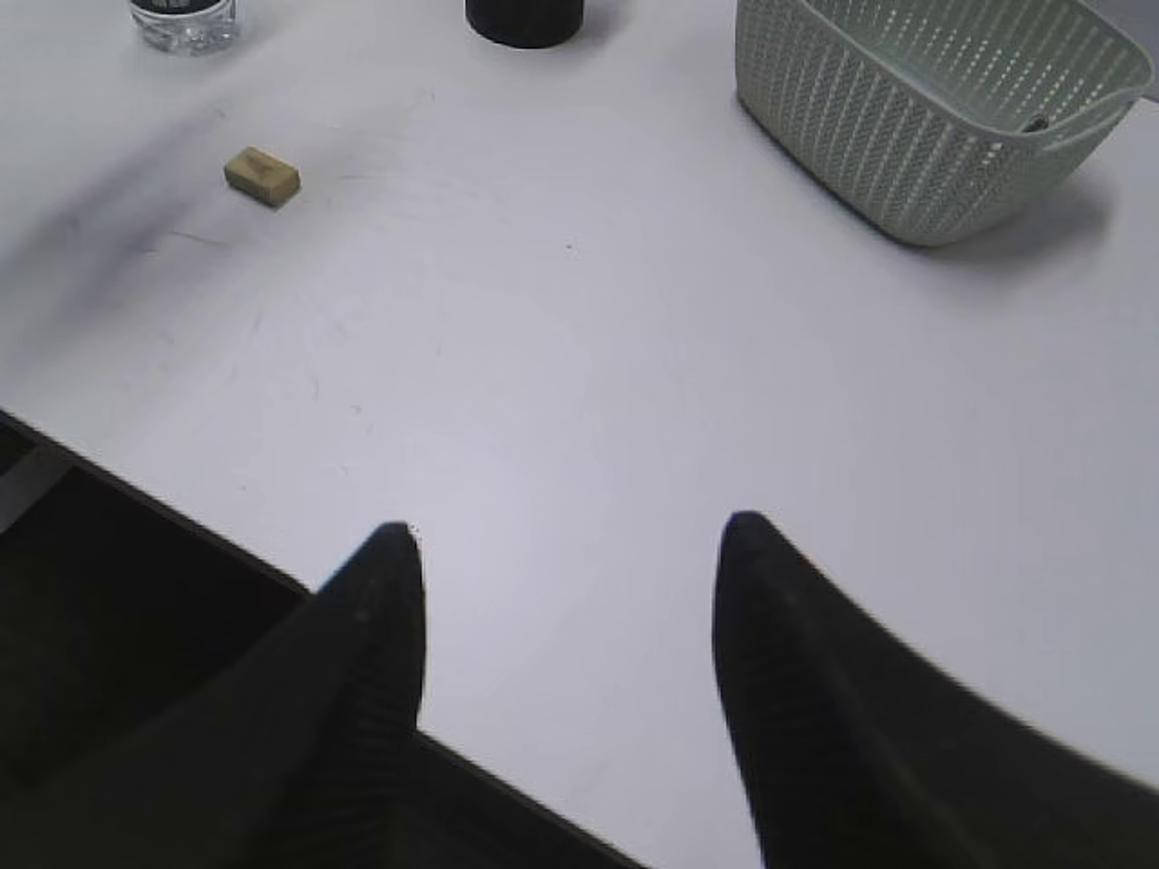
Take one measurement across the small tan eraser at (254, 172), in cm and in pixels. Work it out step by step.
Actual size ~ 3.6 cm
Endpoints: (232, 161), (295, 193)
Apparent size = sqrt((295 - 232)**2 + (193 - 161)**2) = 71 px
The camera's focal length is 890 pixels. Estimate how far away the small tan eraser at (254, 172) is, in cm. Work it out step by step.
Distance from the camera = focal length * actual size / apparent size = 890 * 3.6 / 71 = 45.1 cm
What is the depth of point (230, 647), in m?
1.06
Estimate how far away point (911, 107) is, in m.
0.43
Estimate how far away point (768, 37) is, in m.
0.49
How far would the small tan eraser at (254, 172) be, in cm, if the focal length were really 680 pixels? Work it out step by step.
Distance from the camera = focal length * actual size / apparent size = 680 * 3.6 / 71 = 34.5 cm
